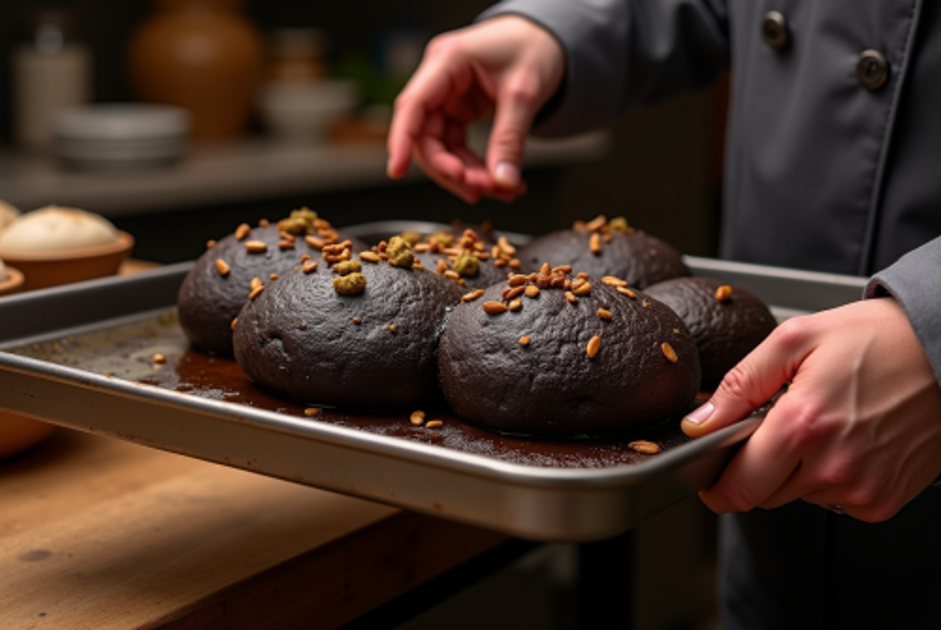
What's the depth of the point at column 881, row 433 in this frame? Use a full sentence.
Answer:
Relative to the camera, the point at column 881, row 433 sits at a depth of 3.0 ft.
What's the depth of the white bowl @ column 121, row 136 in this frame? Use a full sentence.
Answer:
Relative to the camera, the white bowl @ column 121, row 136 sits at a depth of 6.7 ft.
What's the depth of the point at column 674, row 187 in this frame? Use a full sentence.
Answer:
Relative to the camera, the point at column 674, row 187 sits at a depth of 9.1 ft.
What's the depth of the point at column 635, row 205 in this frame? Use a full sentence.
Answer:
Relative to the camera, the point at column 635, row 205 sits at a depth of 9.0 ft.
